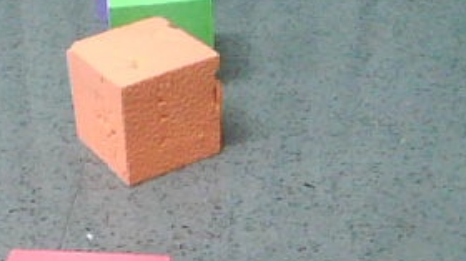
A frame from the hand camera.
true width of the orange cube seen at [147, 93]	83 millimetres.
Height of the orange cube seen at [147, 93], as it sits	61 millimetres.
